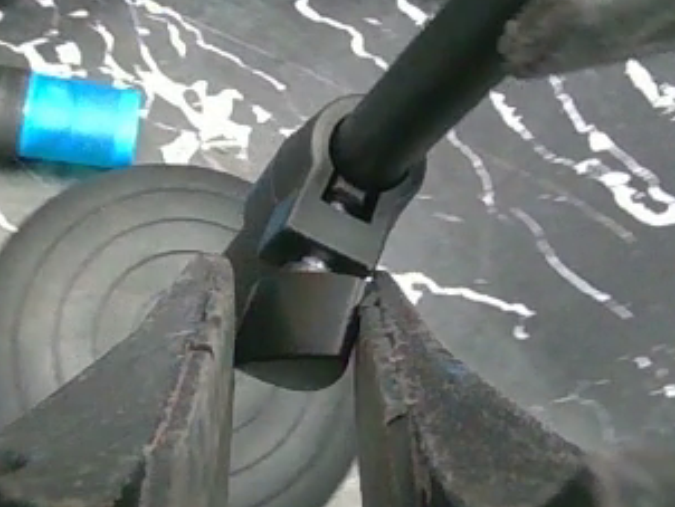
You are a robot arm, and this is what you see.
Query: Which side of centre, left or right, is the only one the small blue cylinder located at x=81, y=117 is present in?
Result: Left
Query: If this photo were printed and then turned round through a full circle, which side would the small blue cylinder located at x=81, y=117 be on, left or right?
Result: Left
